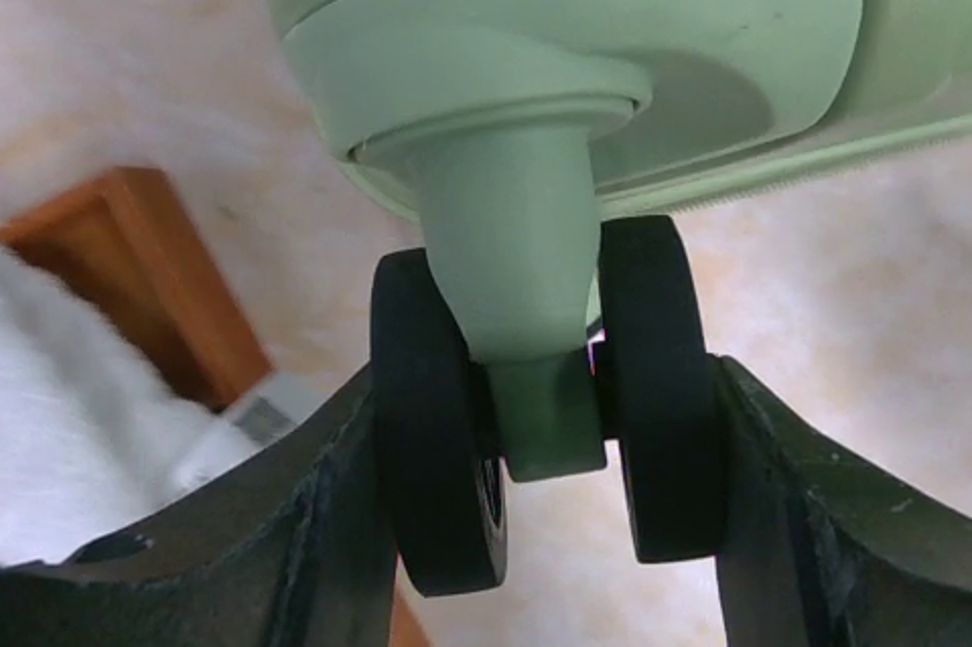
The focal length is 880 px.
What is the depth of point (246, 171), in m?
0.349
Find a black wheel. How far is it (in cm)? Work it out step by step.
Location: (435, 428)
Opposite edges: (411, 250), (454, 592)
Apparent span = sqrt((454 - 411)**2 + (592 - 250)**2) = 345 px
True span ~ 4.7 cm
Depth = focal length * true span / apparent span = 880 * 4.7 / 345 = 12.0 cm
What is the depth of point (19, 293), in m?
0.292
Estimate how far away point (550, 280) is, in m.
0.113
